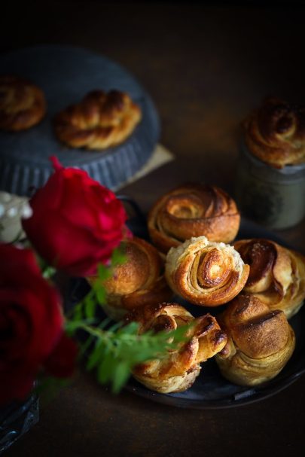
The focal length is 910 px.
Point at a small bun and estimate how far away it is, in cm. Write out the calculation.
Position in the image: (182, 354)
Endpoints: (161, 392), (189, 312)
Apparent size = sqrt((189 - 161)^2 + (392 - 312)^2) = 85 px
Actual size: about 6.6 cm
Depth = focal length * actual size / apparent size = 910 * 6.6 / 85 = 70.7 cm
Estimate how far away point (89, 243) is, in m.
0.549
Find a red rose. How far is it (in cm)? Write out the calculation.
Position in the image: (75, 220)
Endpoints: (54, 157), (89, 273)
Apparent size = sqrt((89 - 54)^2 + (273 - 157)^2) = 121 px
Actual size: about 7.4 cm
Depth = focal length * actual size / apparent size = 910 * 7.4 / 121 = 55.7 cm
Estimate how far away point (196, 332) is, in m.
0.714
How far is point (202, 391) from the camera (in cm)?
75.6
